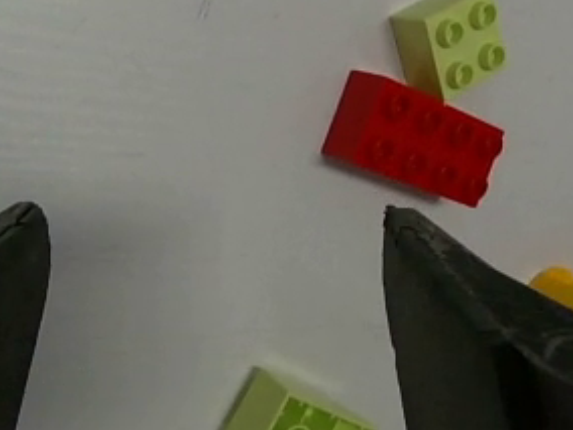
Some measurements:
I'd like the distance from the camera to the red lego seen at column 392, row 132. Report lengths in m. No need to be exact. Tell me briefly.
0.27 meters or so.

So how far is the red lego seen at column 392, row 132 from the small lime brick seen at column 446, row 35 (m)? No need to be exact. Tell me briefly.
~0.04 meters

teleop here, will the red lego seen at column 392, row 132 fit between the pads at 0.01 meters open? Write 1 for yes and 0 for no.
0

